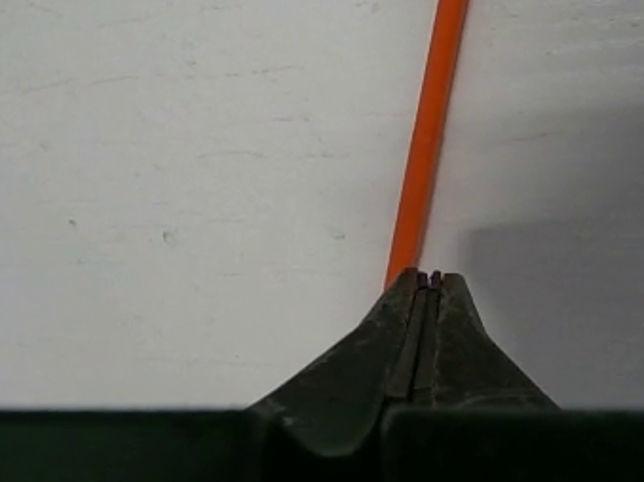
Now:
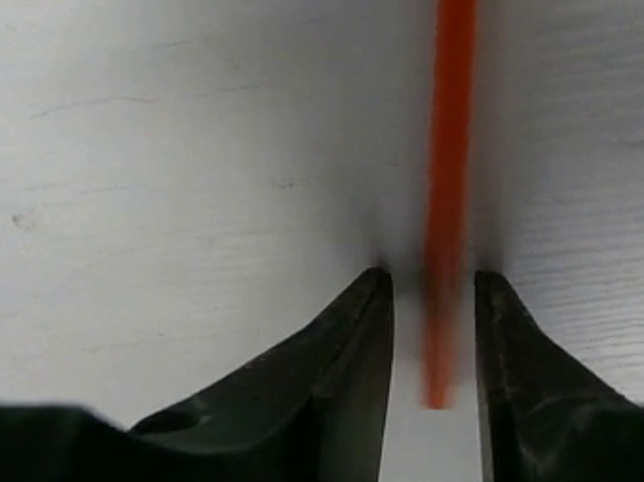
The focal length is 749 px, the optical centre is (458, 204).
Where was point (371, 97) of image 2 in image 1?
[399, 170]
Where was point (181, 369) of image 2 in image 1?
[244, 390]
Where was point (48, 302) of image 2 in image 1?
[166, 307]
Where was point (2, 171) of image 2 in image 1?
[164, 192]
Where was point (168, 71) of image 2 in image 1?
[277, 132]
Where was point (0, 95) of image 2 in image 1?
[177, 136]
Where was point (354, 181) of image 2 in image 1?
[384, 235]
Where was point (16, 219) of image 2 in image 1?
[163, 231]
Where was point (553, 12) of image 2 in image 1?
[518, 122]
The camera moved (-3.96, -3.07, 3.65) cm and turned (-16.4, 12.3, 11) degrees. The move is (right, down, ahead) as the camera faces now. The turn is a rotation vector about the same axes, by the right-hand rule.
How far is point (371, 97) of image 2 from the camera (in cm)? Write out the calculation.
In image 1: (399, 170)
Lens distortion: small
With the camera's turn undone = (399, 170) rotated by (16.4, -12.3, -11) degrees = (195, -30)
Shift in x = 195 - 371 = -176 px
Pixels from centre = 195 - 458 = -263 px
Depth = (focal length × move right - pixels from centre × move ahead) / shift = (749 × (-3.96) - (-263) × 3.65) / (-176) = (-2966.04 - (-959.95)) / (-176) = -2006.09 / (-176) = 11.4 cm
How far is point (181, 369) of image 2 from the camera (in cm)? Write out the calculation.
In image 1: (244, 390)
Lens distortion: small
With the camera's turn undone = (244, 390) rotated by (16.4, -12.3, -11) degrees = (90, 233)
Shift in y = 233 - 369 = -136 px
Pixels from centre = 233 - 204 = 29 px
Depth = (focal length × move down - pixels from centre × move ahead) / shift = (749 × (-3.07) - 29 × 3.65) / (-136) = (-2299.43 - 105.85) / (-136) = -2405.28 / (-136) = 17.7 cm
